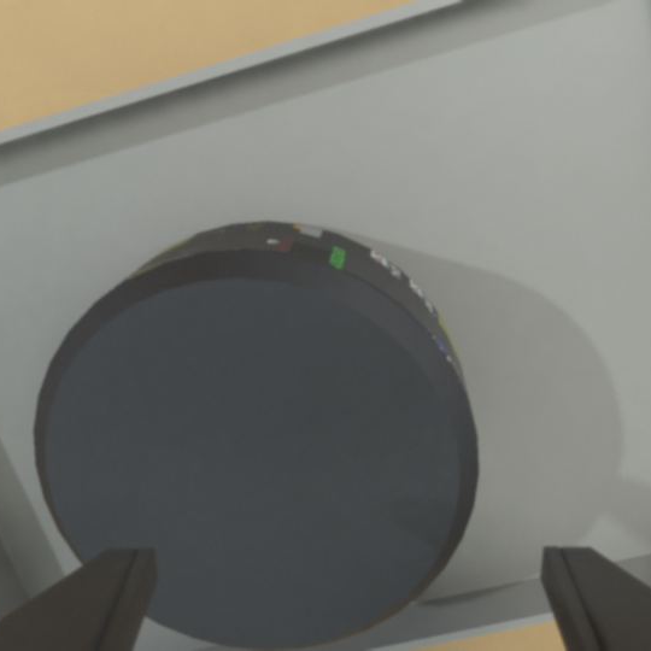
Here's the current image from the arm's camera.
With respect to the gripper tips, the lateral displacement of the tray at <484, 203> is 1.1 in to the right.
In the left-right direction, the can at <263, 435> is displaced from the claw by 0.6 in to the left.
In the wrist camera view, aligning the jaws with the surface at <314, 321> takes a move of 0.2 in to the left and 0.9 in up.
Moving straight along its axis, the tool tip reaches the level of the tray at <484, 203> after 2.7 in.
